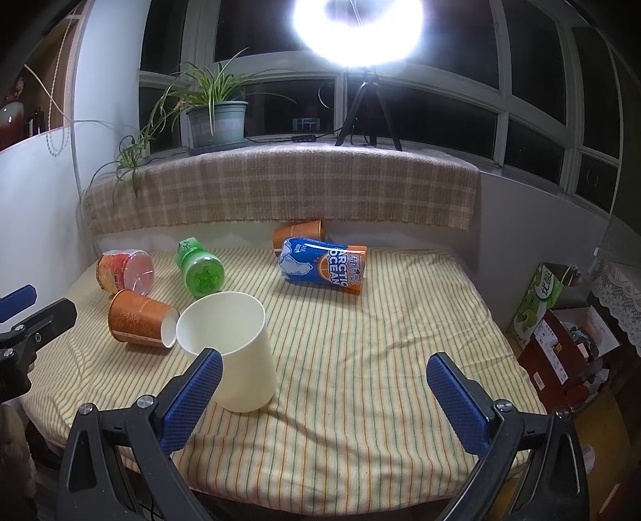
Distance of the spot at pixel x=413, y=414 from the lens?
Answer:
20.0 centimetres
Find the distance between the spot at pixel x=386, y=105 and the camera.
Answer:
39.6 centimetres
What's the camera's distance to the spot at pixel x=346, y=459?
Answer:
16.8 centimetres
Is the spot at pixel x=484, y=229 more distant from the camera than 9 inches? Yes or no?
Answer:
yes
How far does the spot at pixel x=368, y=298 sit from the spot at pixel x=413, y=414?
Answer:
18.8 centimetres
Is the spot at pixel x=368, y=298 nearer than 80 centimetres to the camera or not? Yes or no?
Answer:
yes
